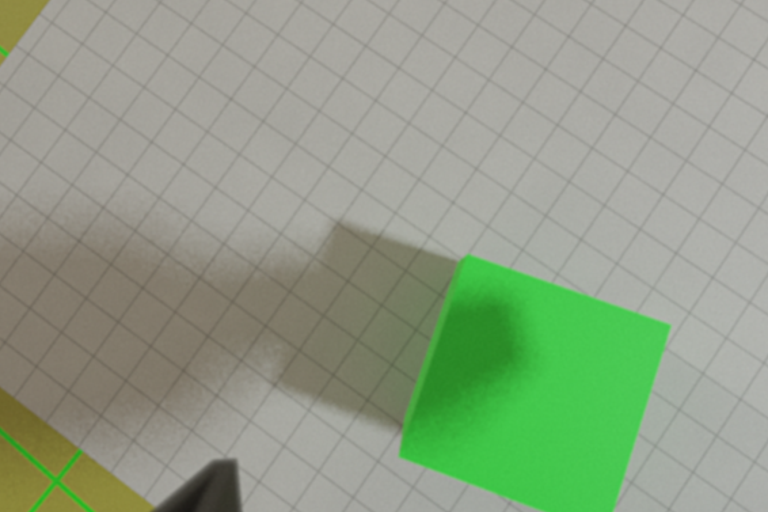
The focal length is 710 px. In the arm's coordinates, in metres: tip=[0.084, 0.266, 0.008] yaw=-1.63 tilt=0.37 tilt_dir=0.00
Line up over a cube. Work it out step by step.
Cube: pixel (533, 391)
Going straight down, the gripper lands at: (533, 406)
Error right in the picture ≈ 0.001 m
Error up in the picture ≈ 0.004 m
Picture right, in the arm's axes = (cos(yaw), sin(yaw)) = (cos(-1.63), sin(-1.63)) = (-0.059, -0.998)
Picture up, in the arm's axes = (-sin(yaw), cos(yaw)) = (0.998, -0.059)
Move = error right × picture right + error up × picture up = 0.001 × (-0.059, -0.998) + 0.004 × (0.998, -0.059) = (0.004, -0.001) m
Target = tip + move = (0.084, 0.266) + (0.004, -0.001) = (0.088, 0.265) m
Length of the move = √(0.004² + (-0.001)²) = 0.004 m
Lined up to begin with (within 0.02 m)? 0.004 < 0.02, so yes
